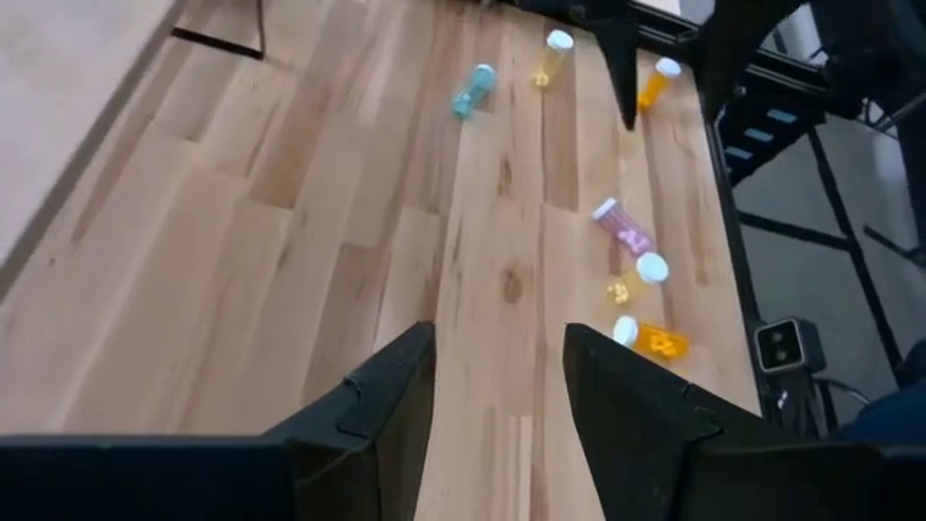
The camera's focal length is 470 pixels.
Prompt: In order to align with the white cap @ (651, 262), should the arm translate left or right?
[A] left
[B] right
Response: [B] right

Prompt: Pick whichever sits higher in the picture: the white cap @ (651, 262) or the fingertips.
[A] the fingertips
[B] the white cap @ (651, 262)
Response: [B] the white cap @ (651, 262)

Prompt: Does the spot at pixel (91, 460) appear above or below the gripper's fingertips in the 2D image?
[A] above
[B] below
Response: [B] below

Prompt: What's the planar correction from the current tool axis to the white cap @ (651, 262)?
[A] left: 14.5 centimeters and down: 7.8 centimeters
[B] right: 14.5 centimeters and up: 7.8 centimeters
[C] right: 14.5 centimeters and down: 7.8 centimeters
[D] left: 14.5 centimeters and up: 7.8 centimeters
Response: [C] right: 14.5 centimeters and down: 7.8 centimeters

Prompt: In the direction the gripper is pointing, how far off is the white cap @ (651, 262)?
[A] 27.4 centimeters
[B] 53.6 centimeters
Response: [A] 27.4 centimeters

